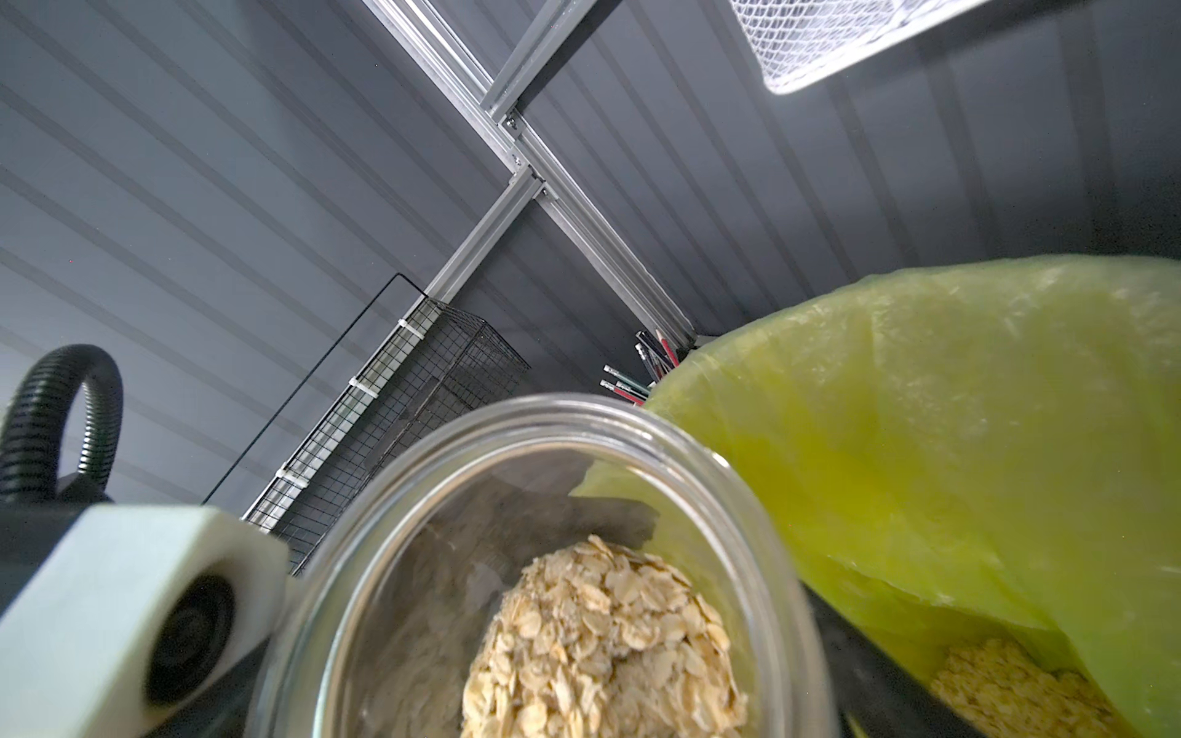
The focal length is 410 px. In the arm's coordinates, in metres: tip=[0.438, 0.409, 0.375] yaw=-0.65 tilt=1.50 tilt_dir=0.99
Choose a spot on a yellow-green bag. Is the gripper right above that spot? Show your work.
Yellow-green bag: pixel (958, 448)
Going straight down, the gripper lands at: (610, 623)
Error right in the picture ≈ 0.102 m
Error up in the picture ≈ 0.075 m
Picture right, in the arm's axes = (cos(yaw), sin(yaw)) = (cos(-0.65), sin(-0.65)) = (0.796, -0.605)
Picture up, in the arm's axes = (-sin(yaw), cos(yaw)) = (0.605, 0.796)
Move = error right × picture right + error up × picture up = 0.102 × (0.796, -0.605) + 0.075 × (0.605, 0.796) = (0.127, -0.002) m
Target = tip + move = (0.438, 0.409) + (0.127, -0.002) = (0.565, 0.407) m
Length of the move = √(0.127² + (-0.002)²) = 0.127 m
Lined up (within 0.02 m)? 0.127 ≥ 0.02, so no
